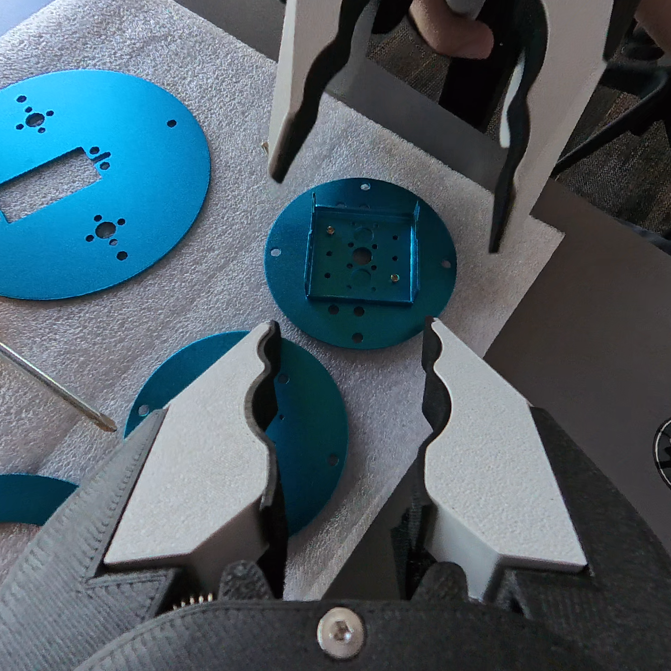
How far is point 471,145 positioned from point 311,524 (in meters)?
0.185

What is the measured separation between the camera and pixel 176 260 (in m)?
0.171

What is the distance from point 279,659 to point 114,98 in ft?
0.770

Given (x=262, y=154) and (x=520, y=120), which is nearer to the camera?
(x=520, y=120)

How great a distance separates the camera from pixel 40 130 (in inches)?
7.56

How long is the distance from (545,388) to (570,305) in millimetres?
40

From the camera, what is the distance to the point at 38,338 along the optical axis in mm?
159

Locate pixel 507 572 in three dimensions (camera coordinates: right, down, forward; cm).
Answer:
(2.7, 3.7, 5.8)

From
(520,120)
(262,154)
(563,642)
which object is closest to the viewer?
(563,642)

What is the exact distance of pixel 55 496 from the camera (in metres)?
0.136

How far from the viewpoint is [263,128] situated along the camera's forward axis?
0.641ft

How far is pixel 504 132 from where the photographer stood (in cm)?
17.4

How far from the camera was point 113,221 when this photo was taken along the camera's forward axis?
0.175 metres

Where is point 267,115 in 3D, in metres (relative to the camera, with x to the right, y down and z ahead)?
(-0.032, -0.105, 0.198)

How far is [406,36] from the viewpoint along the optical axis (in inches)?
48.33

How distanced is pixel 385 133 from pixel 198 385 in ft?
0.511

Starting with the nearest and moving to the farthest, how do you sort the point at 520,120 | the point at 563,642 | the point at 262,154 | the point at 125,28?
the point at 563,642 → the point at 520,120 → the point at 262,154 → the point at 125,28

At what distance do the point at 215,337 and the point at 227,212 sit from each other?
5.9cm

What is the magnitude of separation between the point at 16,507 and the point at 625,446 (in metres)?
0.221

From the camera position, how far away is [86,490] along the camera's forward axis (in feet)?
0.243

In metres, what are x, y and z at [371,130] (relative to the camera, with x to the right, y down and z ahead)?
(0.018, -0.098, 0.195)

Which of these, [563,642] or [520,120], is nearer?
[563,642]
